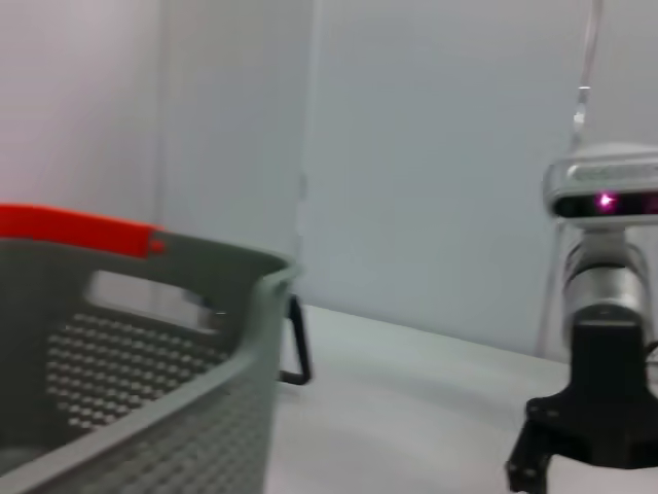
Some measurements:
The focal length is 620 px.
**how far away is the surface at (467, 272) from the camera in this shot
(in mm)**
923 millimeters

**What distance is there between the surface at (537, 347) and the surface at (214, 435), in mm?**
699 millimeters

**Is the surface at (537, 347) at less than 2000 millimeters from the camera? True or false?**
True

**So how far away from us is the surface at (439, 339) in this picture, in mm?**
915 millimeters

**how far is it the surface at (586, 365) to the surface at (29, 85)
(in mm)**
453 millimeters

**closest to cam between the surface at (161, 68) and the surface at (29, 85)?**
The surface at (29, 85)

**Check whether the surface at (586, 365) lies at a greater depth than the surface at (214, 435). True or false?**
True

